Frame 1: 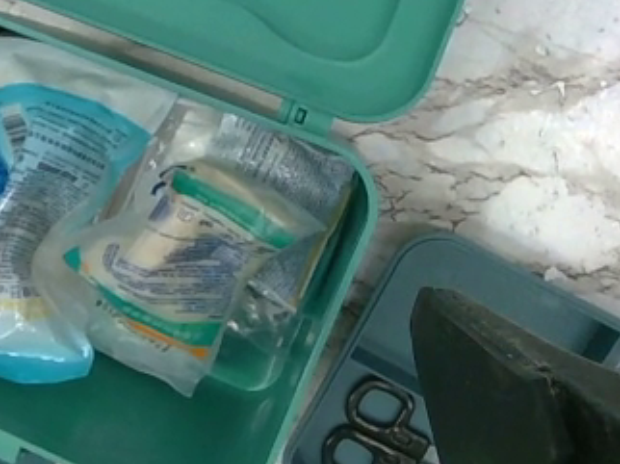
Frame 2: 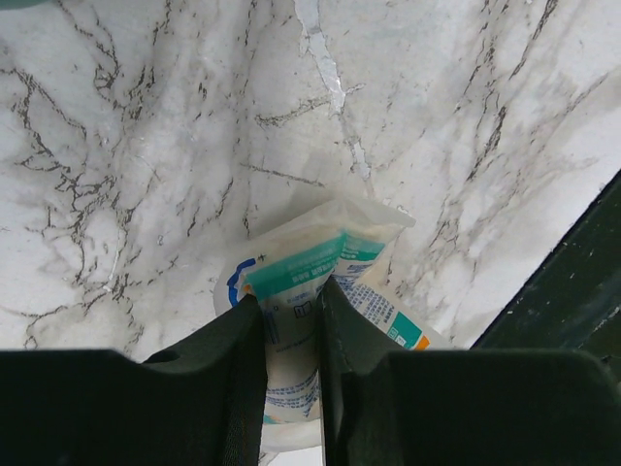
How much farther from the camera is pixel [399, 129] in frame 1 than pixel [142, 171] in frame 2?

251 millimeters

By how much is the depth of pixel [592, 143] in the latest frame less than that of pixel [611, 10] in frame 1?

209 millimeters

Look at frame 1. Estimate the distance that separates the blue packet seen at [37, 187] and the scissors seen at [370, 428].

213 millimeters

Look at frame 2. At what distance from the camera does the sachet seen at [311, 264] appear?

128 millimeters

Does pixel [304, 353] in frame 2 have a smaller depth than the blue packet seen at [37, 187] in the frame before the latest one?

Yes

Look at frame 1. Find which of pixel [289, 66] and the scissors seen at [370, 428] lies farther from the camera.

The scissors seen at [370, 428]

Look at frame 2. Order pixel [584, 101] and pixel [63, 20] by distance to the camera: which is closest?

Pixel [63, 20]

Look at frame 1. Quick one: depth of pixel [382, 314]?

399 millimeters

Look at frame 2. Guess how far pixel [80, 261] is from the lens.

145 millimeters

